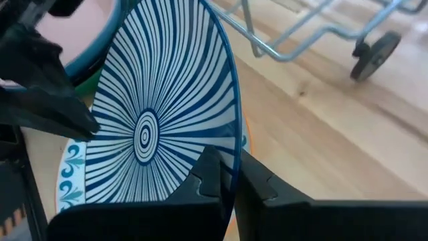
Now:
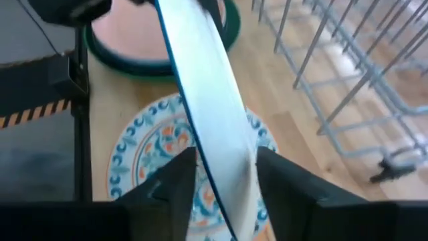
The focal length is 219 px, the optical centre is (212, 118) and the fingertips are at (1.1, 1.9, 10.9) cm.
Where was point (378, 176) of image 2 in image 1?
[357, 68]
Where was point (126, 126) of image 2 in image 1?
[65, 148]
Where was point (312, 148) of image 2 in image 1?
[274, 79]
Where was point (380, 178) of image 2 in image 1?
[361, 68]
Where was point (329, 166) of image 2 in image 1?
[301, 89]
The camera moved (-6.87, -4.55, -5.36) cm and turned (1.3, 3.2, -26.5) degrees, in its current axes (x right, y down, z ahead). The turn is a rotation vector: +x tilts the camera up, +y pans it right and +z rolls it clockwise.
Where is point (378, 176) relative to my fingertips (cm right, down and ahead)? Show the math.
Same point in image 1: (357, 68)
Lens distortion: small
With the camera's turn undone = (357, 68) rotated by (-1.3, -3.2, 26.5) degrees = (346, 139)
Shift in y = 139 − 176 = -37 px
Pixels from centre = 139 − 118 = 21 px
Depth = (focal length × move down − pixels from centre × move ahead) / shift = (219 × (-4.55) − 21 × (-5.36)) / (-37) = (-996.45 − (-112.56)) / (-37) = -883.89 / (-37) = 23.9 cm
Right of the camera ≈ 18.3 cm
Down from the camera ≈ 6.4 cm
From the fingertips = (right, down, depth) − fingertips = (18.3, 6.4, 23.9) − (1.1, 1.9, 10.9) = (17.2, 4.5, 13.0) cm
Between the fingers? no
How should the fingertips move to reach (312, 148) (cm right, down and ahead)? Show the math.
Same point in image 1: (274, 79)
Lens distortion: small
With the camera's turn undone = (274, 79) rotated by (-1.3, -3.2, 26.5) degrees = (271, 113)
Shift in x = 271 − 312 = -41 px
Pixels from centre = 271 − 212 = 59 px
Depth = (focal length × move right − pixels from centre × move ahead) / shift = (219 × (-6.87) − 59 × (-5.36)) / (-41) = (-1504.53 − (-316.24)) / (-41) = -1188.29 / (-41) = 29.0 cm
Right of the camera = (x − centre x) × depth / focal length = (312 − 212) × 29.0 / 219 = 13.2 cm
Down from the camera = (y − centre y) × depth / focal length = (148 − 118) × 29.0 / 219 = 4.0 cm
From the fingertips = (right, down, depth) − fingertips = (13.2, 4.0, 29.0) − (1.1, 1.9, 10.9) = (12.1, 2.1, 18.1) cm
Between the fingers? no
